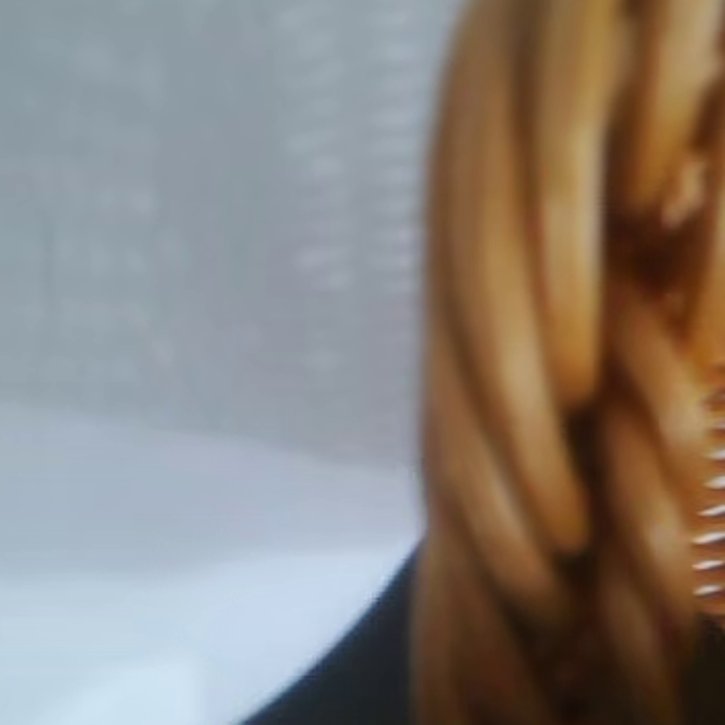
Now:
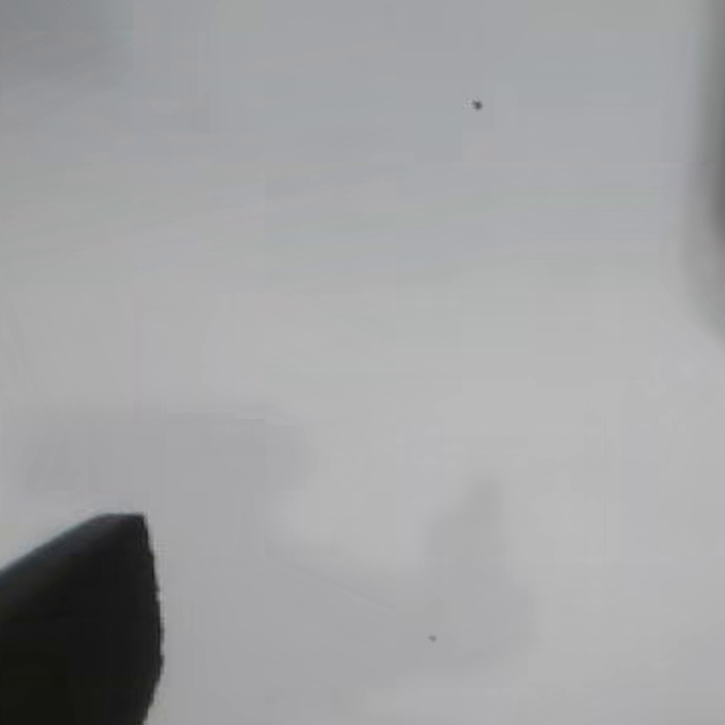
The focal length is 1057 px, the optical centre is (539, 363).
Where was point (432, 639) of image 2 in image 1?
out of view
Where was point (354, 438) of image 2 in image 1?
out of view
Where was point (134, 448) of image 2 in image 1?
out of view
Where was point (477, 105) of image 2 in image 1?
out of view
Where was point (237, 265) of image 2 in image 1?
out of view
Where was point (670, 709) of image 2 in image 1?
out of view
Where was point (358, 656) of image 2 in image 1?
out of view
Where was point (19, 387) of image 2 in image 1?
out of view
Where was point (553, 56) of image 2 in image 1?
out of view
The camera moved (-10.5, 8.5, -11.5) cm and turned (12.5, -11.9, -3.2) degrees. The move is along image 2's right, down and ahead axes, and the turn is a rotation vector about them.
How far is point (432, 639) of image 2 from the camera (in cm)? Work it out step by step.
In image 1: out of view, so can't triangulate
Estimated depth ≈ 35.4 cm
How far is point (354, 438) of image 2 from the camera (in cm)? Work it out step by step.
In image 1: out of view, so can't triangulate
Estimated depth ≈ 33.5 cm
